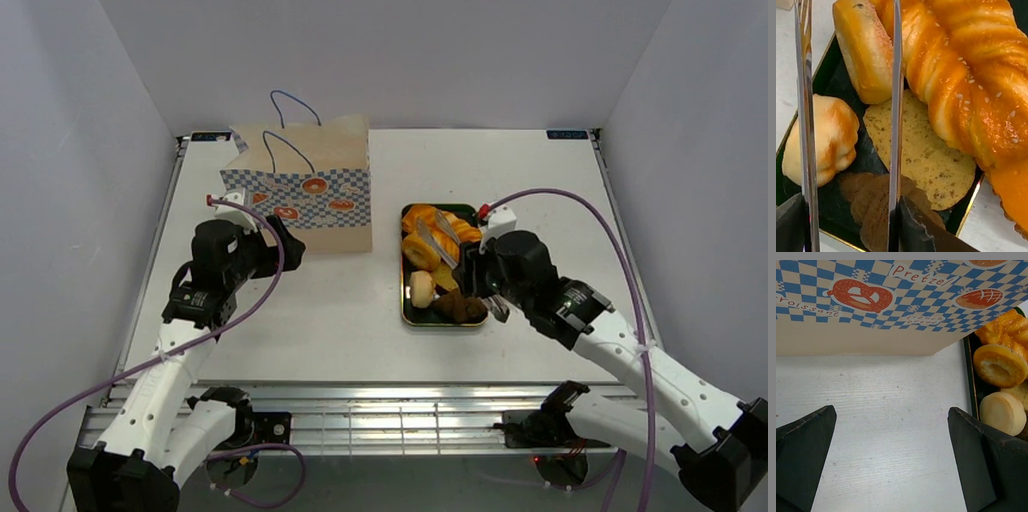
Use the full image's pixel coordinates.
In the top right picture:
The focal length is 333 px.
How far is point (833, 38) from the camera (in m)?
0.321
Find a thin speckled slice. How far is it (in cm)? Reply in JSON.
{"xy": [920, 157], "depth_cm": 29.2}
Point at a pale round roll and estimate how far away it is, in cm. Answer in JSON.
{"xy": [821, 138], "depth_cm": 25.4}
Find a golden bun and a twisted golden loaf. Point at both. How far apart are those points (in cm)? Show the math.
Golden bun: pixel (863, 47), depth: about 25.7 cm
Twisted golden loaf: pixel (966, 68), depth: about 25.0 cm
Gap across the image: about 8.0 cm
Depth gap = 25.7 - 25.0 = 0.7 cm
Total distance = sqrt(gap across the image^2 + depth gap^2) = sqrt(8.0^2 + 0.7^2) = 8.0 cm
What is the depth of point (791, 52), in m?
0.349
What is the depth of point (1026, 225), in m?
0.251
